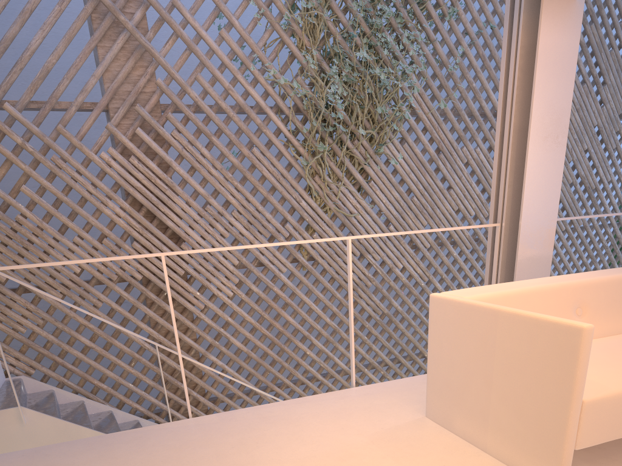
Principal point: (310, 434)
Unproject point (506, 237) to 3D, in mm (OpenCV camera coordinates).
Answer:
(670, -674, 1715)

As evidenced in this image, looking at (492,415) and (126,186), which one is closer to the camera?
(492,415)

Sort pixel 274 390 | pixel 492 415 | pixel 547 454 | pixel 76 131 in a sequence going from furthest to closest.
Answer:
pixel 76 131, pixel 274 390, pixel 492 415, pixel 547 454

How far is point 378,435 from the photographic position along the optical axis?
1.35 meters

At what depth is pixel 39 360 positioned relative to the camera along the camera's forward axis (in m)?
2.57

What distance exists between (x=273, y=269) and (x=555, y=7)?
5.82ft

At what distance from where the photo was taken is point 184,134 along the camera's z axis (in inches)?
97.6

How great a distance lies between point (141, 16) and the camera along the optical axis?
2290 millimetres

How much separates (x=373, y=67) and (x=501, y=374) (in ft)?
8.27

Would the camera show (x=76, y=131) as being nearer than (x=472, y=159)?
No

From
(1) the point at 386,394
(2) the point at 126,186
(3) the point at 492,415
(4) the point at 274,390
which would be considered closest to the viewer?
(3) the point at 492,415

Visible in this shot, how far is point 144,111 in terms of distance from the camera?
237cm

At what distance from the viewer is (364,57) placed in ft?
8.92

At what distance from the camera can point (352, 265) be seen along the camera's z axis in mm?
3136

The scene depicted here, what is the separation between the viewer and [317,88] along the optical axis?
2.65m

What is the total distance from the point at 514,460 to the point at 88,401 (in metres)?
2.27

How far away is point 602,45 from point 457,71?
1.22 metres

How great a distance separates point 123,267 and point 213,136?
2.65 ft

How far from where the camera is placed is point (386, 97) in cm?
294

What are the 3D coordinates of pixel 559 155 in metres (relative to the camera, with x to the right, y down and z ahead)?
(0.79, -0.88, 1.58)

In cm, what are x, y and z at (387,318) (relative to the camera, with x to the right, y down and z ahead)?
(75, -114, 494)

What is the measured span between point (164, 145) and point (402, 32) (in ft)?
4.95

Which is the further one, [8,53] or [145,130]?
[8,53]
